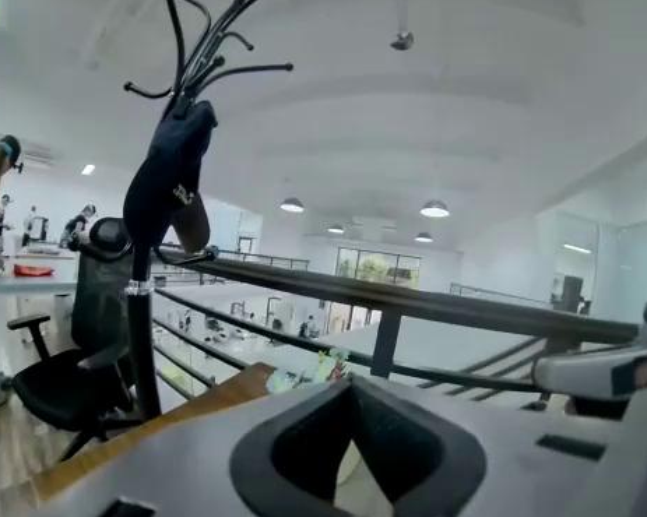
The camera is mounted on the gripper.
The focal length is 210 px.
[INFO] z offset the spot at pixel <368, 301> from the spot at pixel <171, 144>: 293 mm
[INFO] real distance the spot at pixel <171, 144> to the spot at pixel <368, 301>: 546 mm
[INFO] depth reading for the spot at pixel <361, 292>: 572 mm
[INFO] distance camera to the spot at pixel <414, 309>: 517 mm
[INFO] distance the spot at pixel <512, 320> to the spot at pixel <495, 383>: 197 mm
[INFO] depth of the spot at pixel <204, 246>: 455 mm
